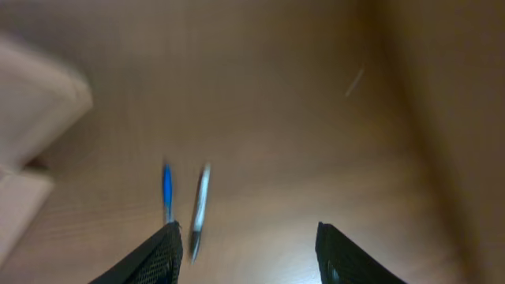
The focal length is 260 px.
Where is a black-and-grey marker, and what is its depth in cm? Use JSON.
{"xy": [206, 173], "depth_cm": 41.6}
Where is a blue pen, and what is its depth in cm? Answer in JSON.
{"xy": [167, 174], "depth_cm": 40.6}
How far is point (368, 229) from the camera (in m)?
0.452
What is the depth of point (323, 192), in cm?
45.2
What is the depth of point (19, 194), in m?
0.367
